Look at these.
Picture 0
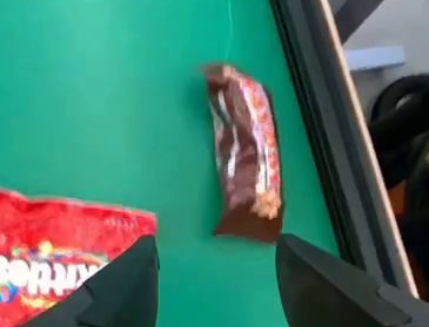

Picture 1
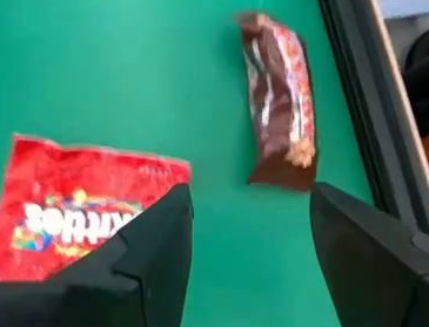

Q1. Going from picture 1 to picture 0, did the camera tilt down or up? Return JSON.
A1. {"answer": "up"}

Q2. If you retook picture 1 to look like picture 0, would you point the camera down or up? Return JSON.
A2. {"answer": "up"}

